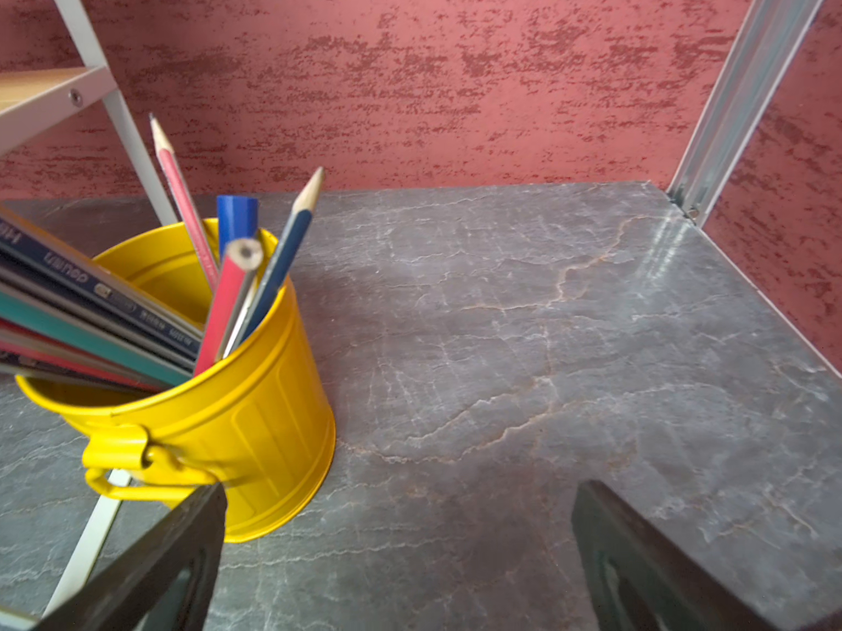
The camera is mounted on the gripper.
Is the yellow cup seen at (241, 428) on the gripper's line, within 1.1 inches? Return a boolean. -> False
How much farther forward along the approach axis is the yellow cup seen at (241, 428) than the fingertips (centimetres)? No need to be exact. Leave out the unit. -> 4
